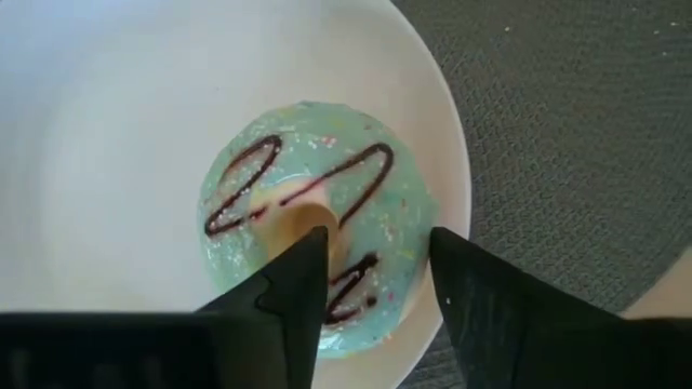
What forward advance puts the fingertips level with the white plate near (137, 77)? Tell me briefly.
About 2.1 in along the axis.
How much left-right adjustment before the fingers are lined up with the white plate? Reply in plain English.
3.8 in to the left to line up with the white plate.
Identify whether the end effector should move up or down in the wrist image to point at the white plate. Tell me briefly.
Needs to go up.
